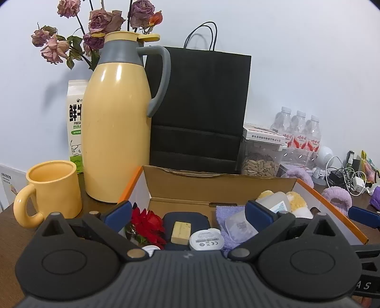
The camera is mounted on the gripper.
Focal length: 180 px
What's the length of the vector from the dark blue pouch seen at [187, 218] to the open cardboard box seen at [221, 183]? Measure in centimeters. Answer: The distance is about 10.5 cm.
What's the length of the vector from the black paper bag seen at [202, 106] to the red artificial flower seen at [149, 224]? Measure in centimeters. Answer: The distance is about 30.0 cm.
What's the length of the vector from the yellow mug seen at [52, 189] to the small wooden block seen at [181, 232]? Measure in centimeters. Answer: The distance is about 19.3 cm.
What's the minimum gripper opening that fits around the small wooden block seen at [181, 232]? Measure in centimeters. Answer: That'd be about 2.2 cm.
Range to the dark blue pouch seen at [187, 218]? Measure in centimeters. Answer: I'd say 24.8 cm.
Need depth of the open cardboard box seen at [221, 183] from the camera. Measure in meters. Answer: About 0.323 m from the camera.
